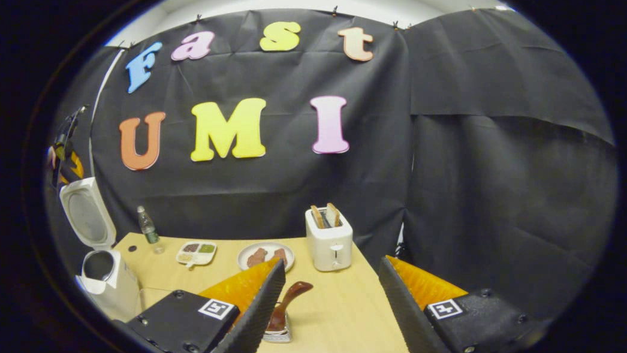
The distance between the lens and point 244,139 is 0.838 meters.
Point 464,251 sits 0.602 meters from the camera.
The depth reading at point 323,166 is 0.919 meters.
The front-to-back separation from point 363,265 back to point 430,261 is 0.207 meters.
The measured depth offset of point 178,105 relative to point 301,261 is 0.095 meters.
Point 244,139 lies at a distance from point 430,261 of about 1.167 meters.
